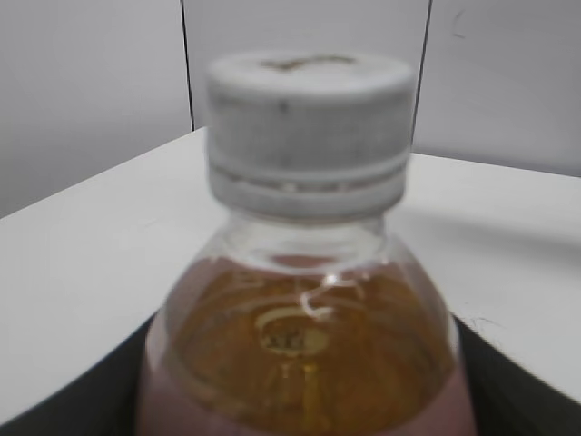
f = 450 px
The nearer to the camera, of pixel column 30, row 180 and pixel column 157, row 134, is pixel column 30, row 180.
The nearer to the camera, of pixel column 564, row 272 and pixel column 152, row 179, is pixel column 564, row 272.
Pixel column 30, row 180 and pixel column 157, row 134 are 207mm apart.
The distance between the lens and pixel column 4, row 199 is 537mm.
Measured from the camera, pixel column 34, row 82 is 536mm away.
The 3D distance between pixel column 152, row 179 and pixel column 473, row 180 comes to 392mm.
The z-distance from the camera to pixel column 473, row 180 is 553mm.
